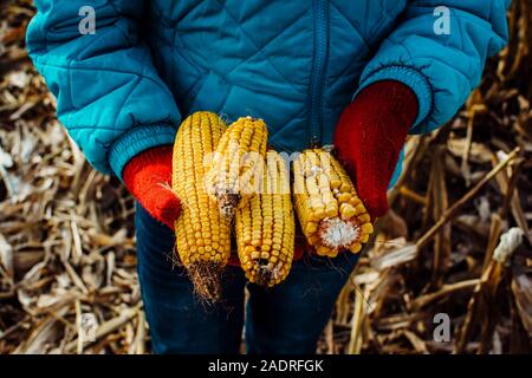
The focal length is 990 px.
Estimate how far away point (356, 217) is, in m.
1.003
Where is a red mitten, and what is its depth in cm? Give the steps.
Position in the image: (375, 138)
Edges: (370, 214), (387, 80)
Span in the image = sqrt((387 - 370)^2 + (214 - 80)^2) = 135 px
Actual span ≈ 14.4 cm
Depth = focal length * actual span / span in the image = 990 * 14.4 / 135 = 105.6 cm
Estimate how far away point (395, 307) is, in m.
1.670
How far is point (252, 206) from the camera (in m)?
1.026
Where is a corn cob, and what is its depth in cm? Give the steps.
Position in the image: (199, 204)
Edges: (194, 115), (206, 297)
Span in the image = sqrt((206 - 194)^2 + (297 - 115)^2) = 182 px
Actual span ≈ 18.6 cm
Depth = focal length * actual span / span in the image = 990 * 18.6 / 182 = 101.2 cm
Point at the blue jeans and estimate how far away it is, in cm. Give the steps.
Position in the image: (227, 319)
Edges: (142, 291), (329, 312)
Span in the image = sqrt((329 - 142)^2 + (312 - 291)^2) = 188 px
Actual span ≈ 24.2 cm
Depth = focal length * actual span / span in the image = 990 * 24.2 / 188 = 127.4 cm
